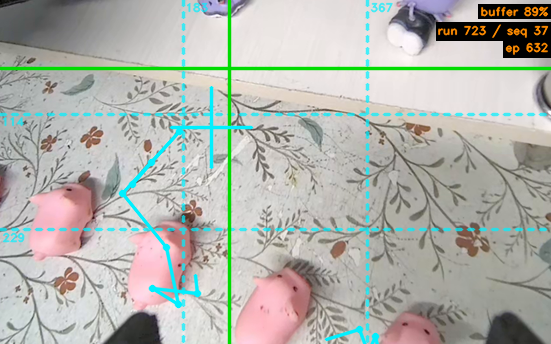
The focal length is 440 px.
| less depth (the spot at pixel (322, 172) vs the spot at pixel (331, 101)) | the spot at pixel (331, 101) |
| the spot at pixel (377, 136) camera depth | 11.5 inches |
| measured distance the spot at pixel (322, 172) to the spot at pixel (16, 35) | 9.0 inches |
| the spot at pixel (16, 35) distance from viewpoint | 12.3 inches |
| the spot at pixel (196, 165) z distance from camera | 12.6 inches |
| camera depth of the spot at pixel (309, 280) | 10.9 inches |
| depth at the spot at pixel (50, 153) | 14.0 inches |
